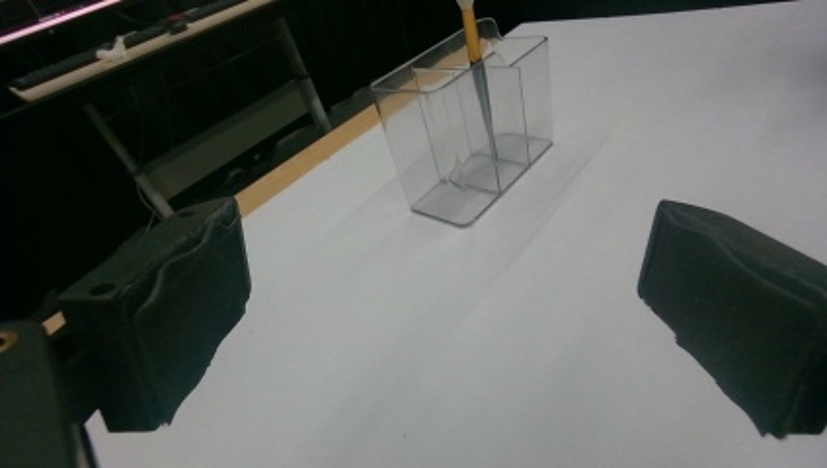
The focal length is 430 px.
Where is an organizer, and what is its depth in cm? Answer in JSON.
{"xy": [478, 125], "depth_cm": 27.4}
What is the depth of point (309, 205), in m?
0.387
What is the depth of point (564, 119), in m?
0.387
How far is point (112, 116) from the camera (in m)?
1.389
